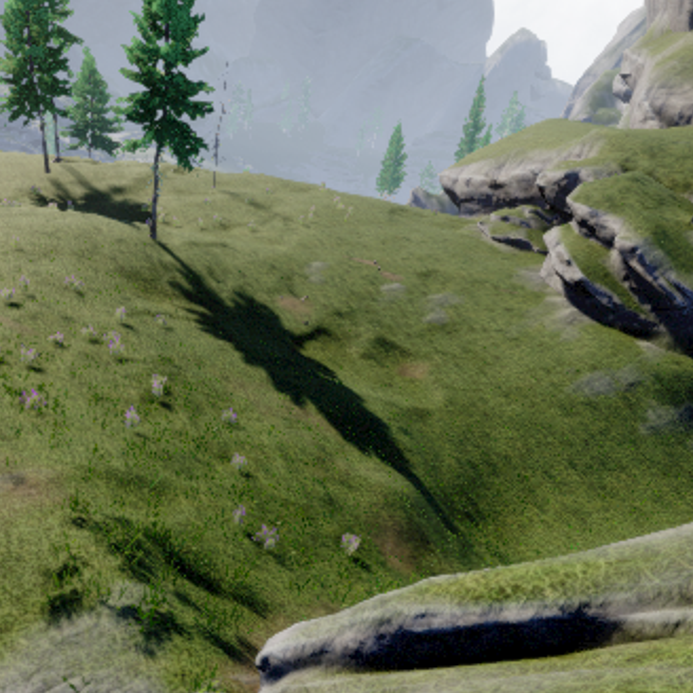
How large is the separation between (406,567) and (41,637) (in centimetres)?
1272

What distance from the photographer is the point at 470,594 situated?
491cm

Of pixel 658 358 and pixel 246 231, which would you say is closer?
pixel 658 358

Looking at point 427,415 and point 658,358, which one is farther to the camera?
point 658,358

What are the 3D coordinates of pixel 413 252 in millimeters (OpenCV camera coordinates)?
(4209, -5788, 45756)

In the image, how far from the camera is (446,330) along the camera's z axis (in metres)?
38.1

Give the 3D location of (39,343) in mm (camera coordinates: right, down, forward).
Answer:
(-11320, -20, 24514)

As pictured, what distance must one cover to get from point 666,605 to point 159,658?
29.5 feet

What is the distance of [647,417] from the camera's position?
3336 centimetres

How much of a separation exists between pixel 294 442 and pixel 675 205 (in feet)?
96.3

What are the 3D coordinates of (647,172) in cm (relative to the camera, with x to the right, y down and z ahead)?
(1961, -1099, 4778)

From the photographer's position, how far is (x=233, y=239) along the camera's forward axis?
43733 mm

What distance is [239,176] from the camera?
59.3 meters

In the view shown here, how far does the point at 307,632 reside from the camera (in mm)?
5579

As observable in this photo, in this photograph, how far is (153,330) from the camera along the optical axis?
29.0 m

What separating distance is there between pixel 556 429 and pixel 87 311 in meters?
21.8

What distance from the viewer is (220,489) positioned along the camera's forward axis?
19.4m

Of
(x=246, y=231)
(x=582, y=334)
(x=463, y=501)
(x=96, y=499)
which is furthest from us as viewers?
(x=246, y=231)

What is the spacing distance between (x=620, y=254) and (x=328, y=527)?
87.3 feet

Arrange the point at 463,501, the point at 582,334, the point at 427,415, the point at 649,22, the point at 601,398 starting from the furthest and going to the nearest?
the point at 649,22 > the point at 582,334 > the point at 601,398 > the point at 427,415 > the point at 463,501

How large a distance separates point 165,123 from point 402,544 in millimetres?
24361

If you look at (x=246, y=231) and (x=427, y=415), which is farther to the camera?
(x=246, y=231)

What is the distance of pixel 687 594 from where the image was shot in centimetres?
421
